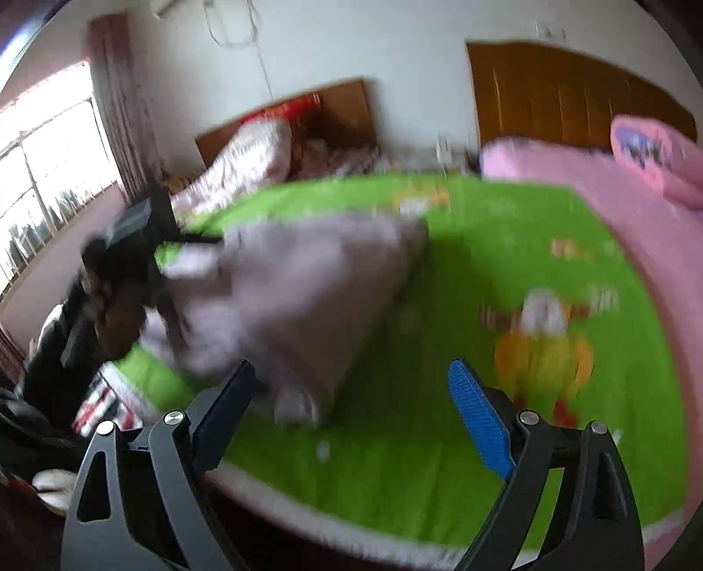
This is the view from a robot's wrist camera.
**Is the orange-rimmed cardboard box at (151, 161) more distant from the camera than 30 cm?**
This photo doesn't show any orange-rimmed cardboard box.

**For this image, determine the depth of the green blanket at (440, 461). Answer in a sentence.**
I'd say 15.8 cm.

